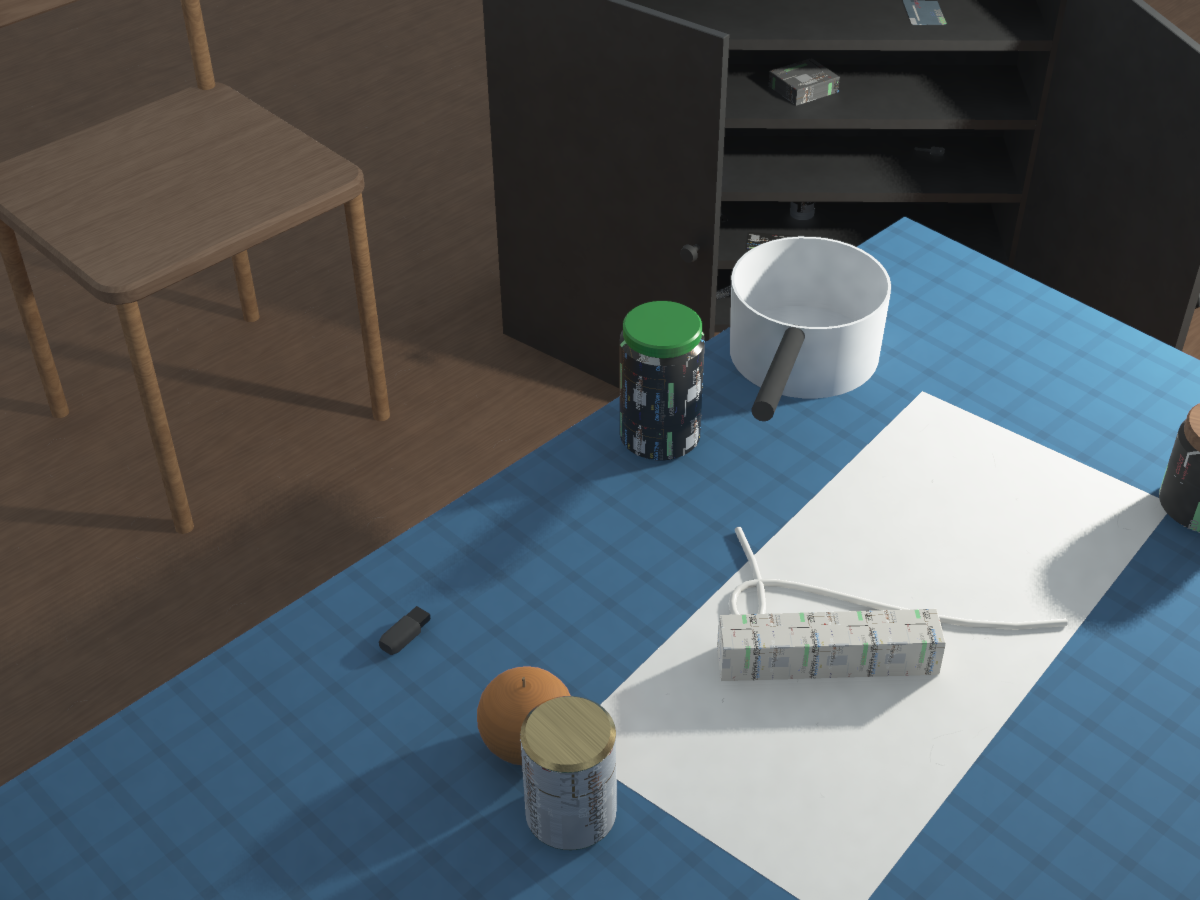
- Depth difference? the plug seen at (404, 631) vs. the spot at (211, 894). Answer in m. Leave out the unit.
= 0.18
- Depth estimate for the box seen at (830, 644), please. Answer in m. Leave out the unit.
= 1.35
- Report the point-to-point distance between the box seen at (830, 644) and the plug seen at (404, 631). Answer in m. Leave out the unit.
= 0.38
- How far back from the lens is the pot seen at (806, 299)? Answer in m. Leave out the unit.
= 1.78
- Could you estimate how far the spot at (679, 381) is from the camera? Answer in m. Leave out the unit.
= 1.53
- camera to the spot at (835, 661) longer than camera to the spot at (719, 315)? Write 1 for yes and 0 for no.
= 0
